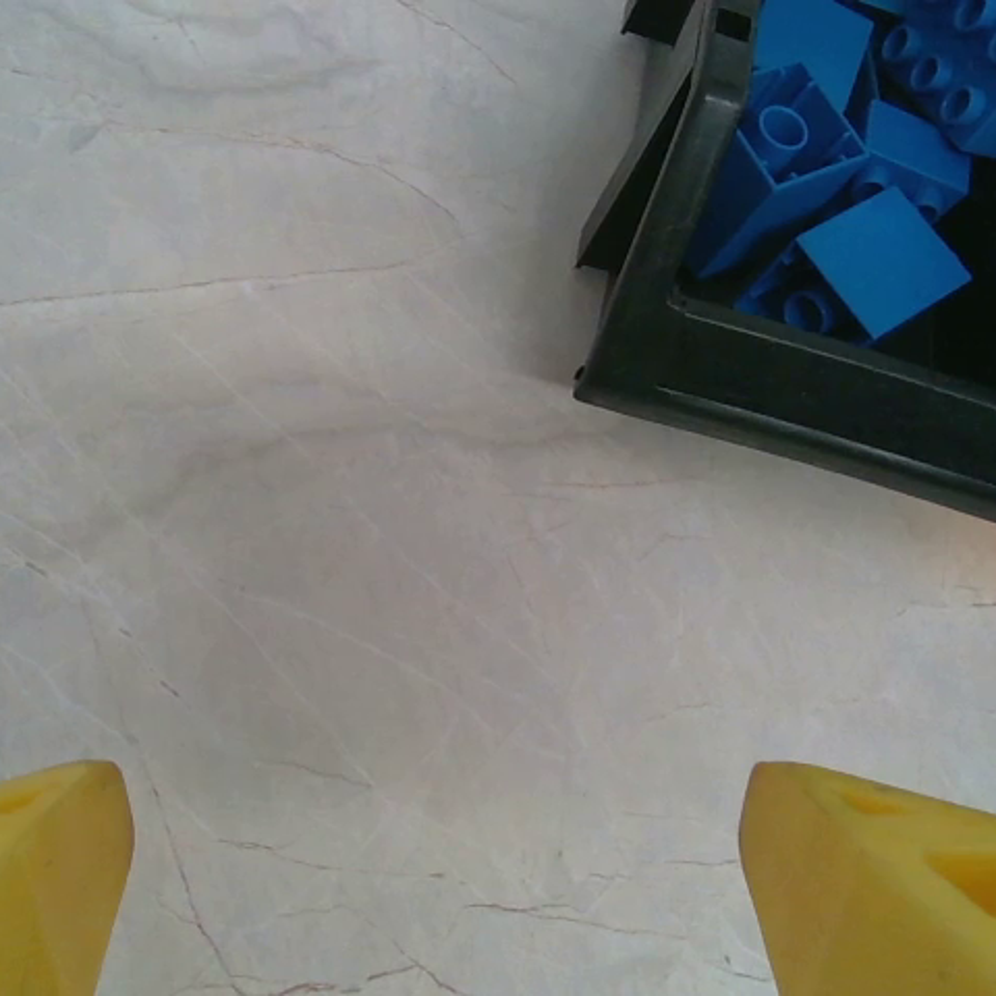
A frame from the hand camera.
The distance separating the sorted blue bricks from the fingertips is 7in.
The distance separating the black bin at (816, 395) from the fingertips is 5in.
